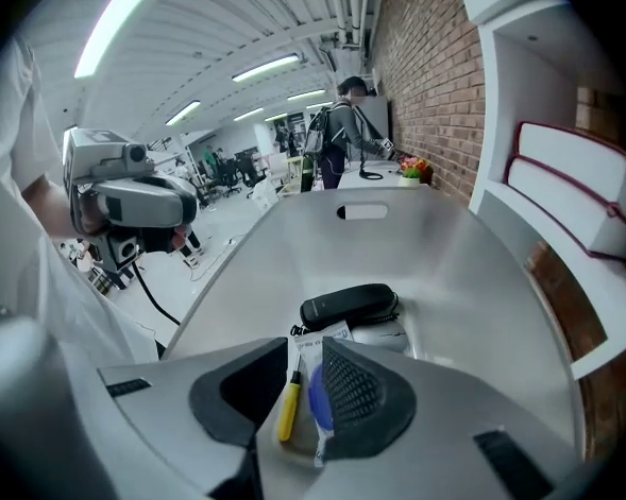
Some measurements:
Do you think pixel (305, 279) or the point at (288, 402) is closer to the camera?
Answer: The point at (288, 402).
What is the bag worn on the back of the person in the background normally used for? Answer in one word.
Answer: Carrying
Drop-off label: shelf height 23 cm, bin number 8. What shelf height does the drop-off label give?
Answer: The label gives a shelf height of 23 cm.
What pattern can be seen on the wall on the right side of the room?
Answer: Rows of bricks
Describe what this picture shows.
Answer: A gripper reaches toward a grey tray holding a black case and a few other small items, with people and desks in a bright room behind it.
